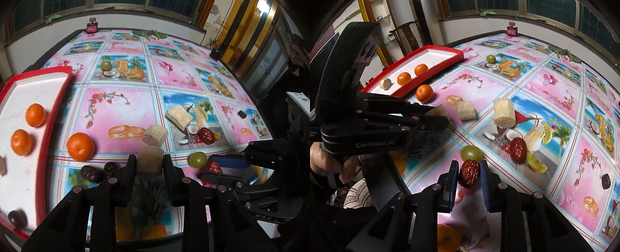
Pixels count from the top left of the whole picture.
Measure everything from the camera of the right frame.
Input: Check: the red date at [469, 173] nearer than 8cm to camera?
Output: no
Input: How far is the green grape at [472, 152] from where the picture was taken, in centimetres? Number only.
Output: 13.0
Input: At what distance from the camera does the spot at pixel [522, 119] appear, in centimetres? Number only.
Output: 17.1
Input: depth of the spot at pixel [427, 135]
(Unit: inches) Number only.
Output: 6.9
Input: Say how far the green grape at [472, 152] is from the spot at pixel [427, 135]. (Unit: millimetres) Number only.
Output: 81
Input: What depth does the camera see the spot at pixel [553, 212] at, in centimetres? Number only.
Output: 4.5
